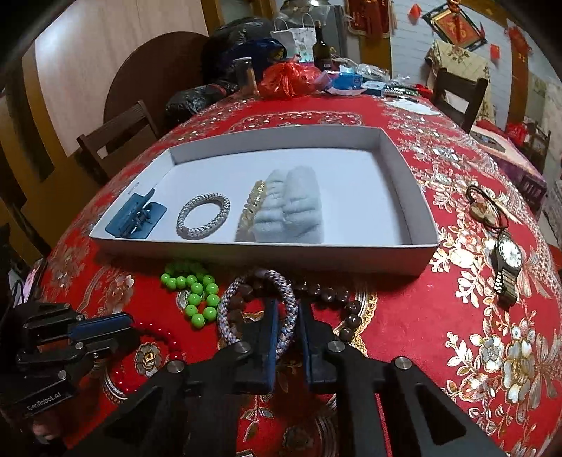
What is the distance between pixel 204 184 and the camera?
254 mm

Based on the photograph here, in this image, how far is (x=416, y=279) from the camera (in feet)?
0.433

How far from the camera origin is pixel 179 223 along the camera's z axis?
0.199m

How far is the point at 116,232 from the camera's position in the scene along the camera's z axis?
185 mm

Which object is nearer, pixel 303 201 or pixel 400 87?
pixel 303 201

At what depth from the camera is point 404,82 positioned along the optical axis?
0.670 metres

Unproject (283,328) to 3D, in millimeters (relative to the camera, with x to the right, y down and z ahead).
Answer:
(1, 42, 112)

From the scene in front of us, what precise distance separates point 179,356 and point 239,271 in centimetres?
7.6

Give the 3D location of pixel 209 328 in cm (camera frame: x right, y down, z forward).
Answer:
(-4.9, 5.2, 13.3)

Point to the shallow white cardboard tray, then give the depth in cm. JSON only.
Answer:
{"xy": [404, 168], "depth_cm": 17.2}

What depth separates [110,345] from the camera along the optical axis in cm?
10.1

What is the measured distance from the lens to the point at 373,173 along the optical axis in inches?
8.58

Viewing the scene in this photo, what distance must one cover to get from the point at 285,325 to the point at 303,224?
0.062m

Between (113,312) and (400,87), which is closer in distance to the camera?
(113,312)

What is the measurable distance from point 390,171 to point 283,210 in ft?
0.501

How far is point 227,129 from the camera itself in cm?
41.2

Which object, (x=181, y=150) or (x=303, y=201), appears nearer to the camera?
(x=303, y=201)

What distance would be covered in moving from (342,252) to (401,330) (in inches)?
2.45

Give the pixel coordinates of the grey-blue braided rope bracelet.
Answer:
(246, 292)
